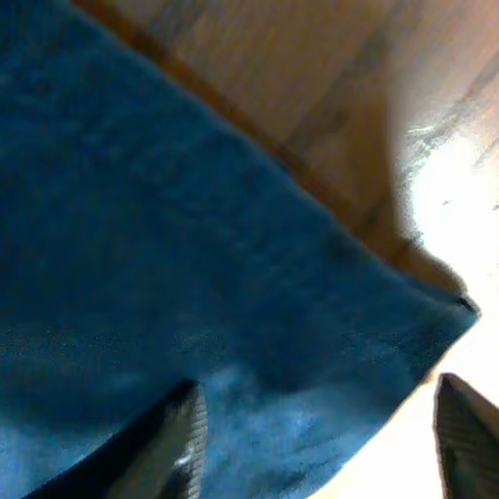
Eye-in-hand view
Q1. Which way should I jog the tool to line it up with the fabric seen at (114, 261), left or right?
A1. Hmm, left.

